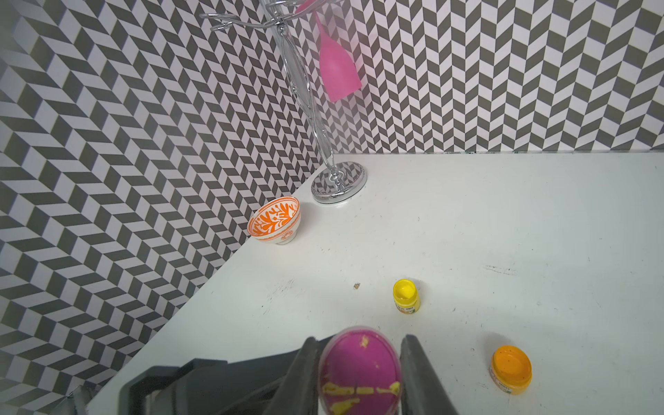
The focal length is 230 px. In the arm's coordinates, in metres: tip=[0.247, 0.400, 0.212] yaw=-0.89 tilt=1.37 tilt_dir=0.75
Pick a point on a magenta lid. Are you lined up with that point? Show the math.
Magenta lid: pixel (358, 373)
Spot straight below the gripper: (358, 358)
Error right in the picture ≈ -0.001 m
Error up in the picture ≈ -0.004 m
Picture right, in the arm's axes = (cos(yaw), sin(yaw)) = (cos(-0.89), sin(-0.89)) = (0.629, -0.777)
Picture up, in the arm's axes = (-sin(yaw), cos(yaw)) = (0.777, 0.629)
Move = error right × picture right + error up × picture up = -0.001 × (0.629, -0.777) + (-0.004) × (0.777, 0.629) = (-0.004, -0.002) m
Goal = tip + move = (0.247, 0.400) + (-0.004, -0.002) = (0.243, 0.398) m
Length of the move = √((-0.004)² + (-0.002)²) = 0.004 m
Lined up (within 0.02 m)? 0.004 < 0.02, so yes
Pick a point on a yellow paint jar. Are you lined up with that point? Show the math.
Yellow paint jar: pixel (406, 295)
Spot straight below the gripper: (358, 358)
Error right in the picture ≈ 0.014 m
Error up in the picture ≈ 0.134 m
Picture right, in the arm's axes = (cos(yaw), sin(yaw)) = (cos(-0.89), sin(-0.89)) = (0.629, -0.777)
Picture up, in the arm's axes = (-sin(yaw), cos(yaw)) = (0.777, 0.629)
Move = error right × picture right + error up × picture up = 0.014 × (0.629, -0.777) + 0.134 × (0.777, 0.629) = (0.113, 0.073) m
Goal = tip + move = (0.247, 0.400) + (0.113, 0.073) = (0.360, 0.473) m
Length of the move = √(0.113² + 0.073²) = 0.135 m
Lined up (within 0.02 m)? 0.135 ≥ 0.02, so no
